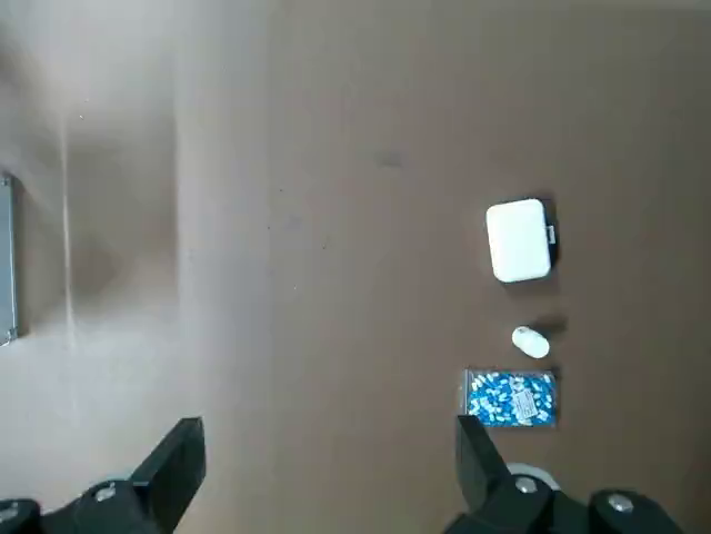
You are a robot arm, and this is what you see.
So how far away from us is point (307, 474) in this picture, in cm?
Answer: About 65.3cm from the camera.
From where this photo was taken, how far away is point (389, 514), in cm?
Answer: 66.0cm.
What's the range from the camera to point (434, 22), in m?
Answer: Roughly 0.590m.
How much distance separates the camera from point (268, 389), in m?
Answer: 0.640m.
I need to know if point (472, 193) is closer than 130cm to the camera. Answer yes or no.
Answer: Yes
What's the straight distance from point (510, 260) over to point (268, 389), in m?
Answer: About 0.396m, straight-line.
